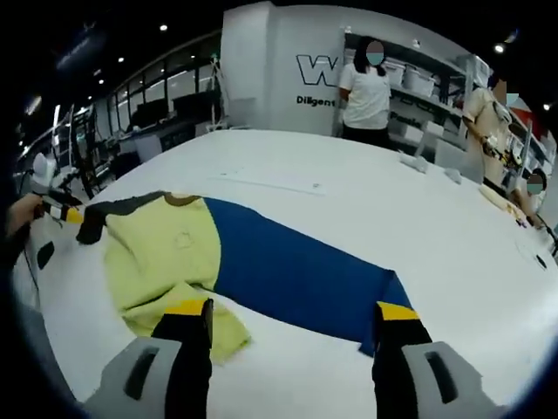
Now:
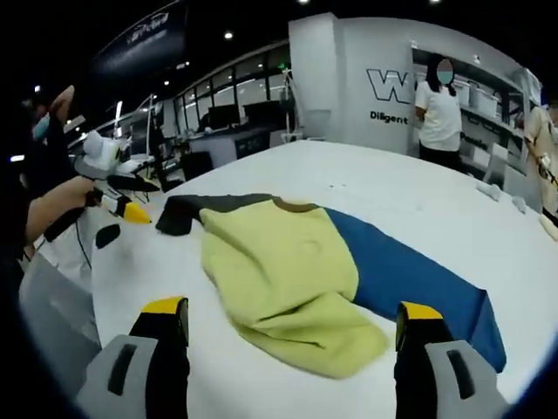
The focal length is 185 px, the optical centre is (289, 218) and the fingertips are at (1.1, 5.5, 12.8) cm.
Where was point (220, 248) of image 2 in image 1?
[115, 249]
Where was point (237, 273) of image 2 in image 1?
[123, 271]
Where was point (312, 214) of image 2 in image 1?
[194, 206]
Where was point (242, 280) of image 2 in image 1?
[125, 276]
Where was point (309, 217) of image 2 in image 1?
[192, 210]
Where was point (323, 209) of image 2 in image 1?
[202, 200]
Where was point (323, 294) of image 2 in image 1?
[176, 284]
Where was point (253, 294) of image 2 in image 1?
[129, 288]
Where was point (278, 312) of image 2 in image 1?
[140, 302]
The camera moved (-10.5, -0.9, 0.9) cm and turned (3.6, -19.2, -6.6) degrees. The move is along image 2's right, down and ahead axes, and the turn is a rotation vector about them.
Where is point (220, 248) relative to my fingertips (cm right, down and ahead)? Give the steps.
In image 1: (115, 249)
Lens distortion: too large to triangulate
Depth ≈ 27.7 cm
Right of the camera ≈ -11.1 cm
Down from the camera ≈ 4.7 cm
From the fingertips = (right, down, depth) - fingertips = (-11.1, 4.7, 27.7) - (1.1, 5.5, 12.8) = (-12.2, -0.8, 14.9) cm
Would closing now pinch that exact spot? no
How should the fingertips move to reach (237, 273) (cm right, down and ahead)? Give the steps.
In image 1: (123, 271)
Lens distortion: too large to triangulate
Depth ≈ 23.1 cm
Right of the camera ≈ -6.9 cm
Down from the camera ≈ 7.3 cm
From the fingertips = (right, down, depth) - fingertips = (-6.9, 7.3, 23.1) - (1.1, 5.5, 12.8) = (-8.0, 1.8, 10.3) cm
Would closing now pinch that exact spot? no
